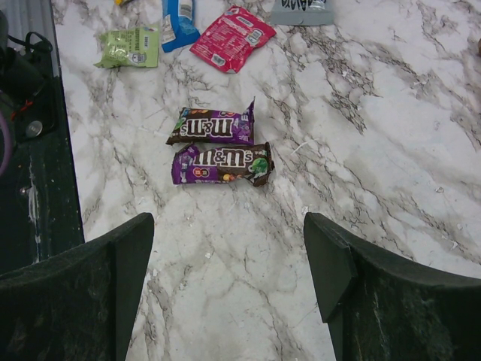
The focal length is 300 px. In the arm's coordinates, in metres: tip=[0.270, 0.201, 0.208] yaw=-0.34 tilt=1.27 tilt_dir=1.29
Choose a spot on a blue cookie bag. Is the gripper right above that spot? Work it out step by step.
Blue cookie bag: at (179, 31)
Going straight down, the gripper lands at: (267, 262)
Gap right in the picture ~ -0.117 m
Gap up in the picture ~ 0.339 m
Picture right, in the arm's axes = (cos(yaw), sin(yaw)) = (cos(-0.34), sin(-0.34)) = (0.943, -0.333)
Picture up, in the arm's axes = (-sin(yaw), cos(yaw)) = (0.333, 0.943)
Move = gap right * picture right + gap up * picture up = -0.117 * (0.943, -0.333) + 0.339 * (0.333, 0.943) = (0.003, 0.359) m
Goal = tip + move = (0.270, 0.201) + (0.003, 0.359) = (0.273, 0.560) m
Length of the move = sqrt(0.003**2 + 0.359**2) = 0.359 m
Lined up (within 0.02 m)? 0.359 >= 0.02, so no
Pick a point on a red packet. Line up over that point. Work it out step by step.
Red packet: at (237, 33)
Going straight down, the gripper lands at: (267, 262)
Gap right in the picture ~ -0.027 m
Gap up in the picture ~ 0.326 m
Picture right, in the arm's axes = (cos(yaw), sin(yaw)) = (cos(-0.34), sin(-0.34)) = (0.943, -0.333)
Picture up, in the arm's axes = (-sin(yaw), cos(yaw)) = (0.333, 0.943)
Move = gap right * picture right + gap up * picture up = -0.027 * (0.943, -0.333) + 0.326 * (0.333, 0.943) = (0.083, 0.316) m
Goal = tip + move = (0.270, 0.201) + (0.083, 0.316) = (0.353, 0.517) m
Length of the move = sqrt(0.083**2 + 0.316**2) = 0.327 m
Lined up already (within 0.02 m)? 0.327 >= 0.02, so no
